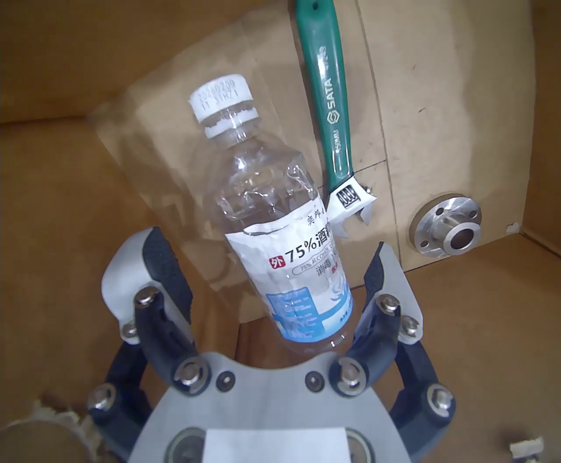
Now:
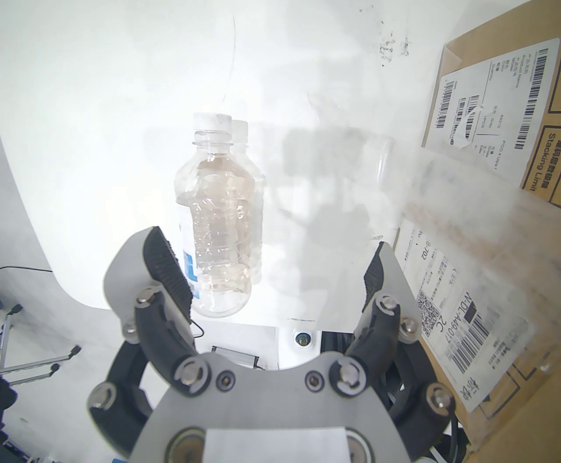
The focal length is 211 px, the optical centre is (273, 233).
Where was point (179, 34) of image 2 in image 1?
out of view
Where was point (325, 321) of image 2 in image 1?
hidden
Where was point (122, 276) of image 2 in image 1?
moved
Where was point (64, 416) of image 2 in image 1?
hidden
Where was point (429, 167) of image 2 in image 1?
hidden
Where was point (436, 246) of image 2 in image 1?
hidden
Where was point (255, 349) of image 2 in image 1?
hidden
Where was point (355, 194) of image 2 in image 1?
hidden
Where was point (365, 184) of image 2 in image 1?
hidden
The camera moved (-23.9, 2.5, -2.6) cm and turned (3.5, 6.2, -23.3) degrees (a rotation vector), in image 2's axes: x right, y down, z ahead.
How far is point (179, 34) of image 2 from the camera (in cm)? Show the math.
Same point in image 1: out of view, so can't triangulate
Depth by eye: about 16.1 cm
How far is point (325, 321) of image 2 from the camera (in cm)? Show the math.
Same point in image 1: hidden, so can't triangulate
Depth by eye: about 28.5 cm
